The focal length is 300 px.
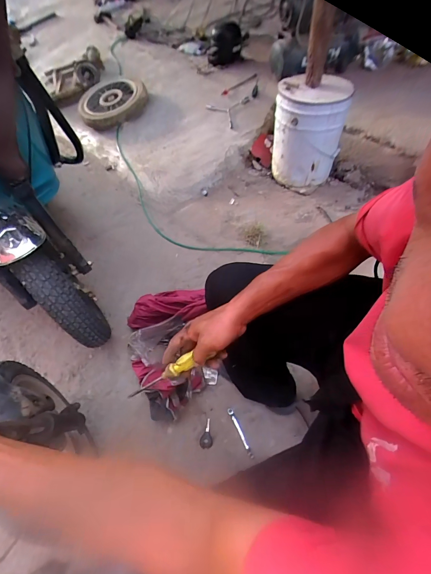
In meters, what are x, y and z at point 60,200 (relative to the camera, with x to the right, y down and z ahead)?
(-0.684, -0.380, 1.318)

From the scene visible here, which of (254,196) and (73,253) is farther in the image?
(254,196)

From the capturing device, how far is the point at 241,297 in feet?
1.54

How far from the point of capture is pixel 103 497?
0.30 meters

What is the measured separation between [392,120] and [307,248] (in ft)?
4.24

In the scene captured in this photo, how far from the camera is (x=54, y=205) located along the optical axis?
1.30 meters

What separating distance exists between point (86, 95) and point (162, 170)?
83.1 cm

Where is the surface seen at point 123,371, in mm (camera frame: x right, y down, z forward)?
(-299, 275, 970)

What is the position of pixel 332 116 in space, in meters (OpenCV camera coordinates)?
(0.436, -0.638, 1.114)

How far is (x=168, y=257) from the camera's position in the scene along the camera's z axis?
4.066 ft

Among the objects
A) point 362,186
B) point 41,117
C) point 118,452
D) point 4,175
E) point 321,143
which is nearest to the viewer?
point 4,175

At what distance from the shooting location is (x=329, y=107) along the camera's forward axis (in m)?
1.09

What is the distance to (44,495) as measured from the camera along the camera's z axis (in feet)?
0.94

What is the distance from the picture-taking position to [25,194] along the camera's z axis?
29.39 inches

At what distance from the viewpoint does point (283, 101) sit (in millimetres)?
1154

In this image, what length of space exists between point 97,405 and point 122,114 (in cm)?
171.0

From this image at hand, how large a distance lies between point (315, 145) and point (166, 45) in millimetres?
1627

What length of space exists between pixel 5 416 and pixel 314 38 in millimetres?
1347

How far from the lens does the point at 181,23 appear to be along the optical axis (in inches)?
82.38

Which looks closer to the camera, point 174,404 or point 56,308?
point 56,308

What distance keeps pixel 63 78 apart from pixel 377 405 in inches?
100.09

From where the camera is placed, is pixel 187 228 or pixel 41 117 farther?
pixel 187 228

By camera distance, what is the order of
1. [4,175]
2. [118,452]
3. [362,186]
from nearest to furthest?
[4,175], [118,452], [362,186]
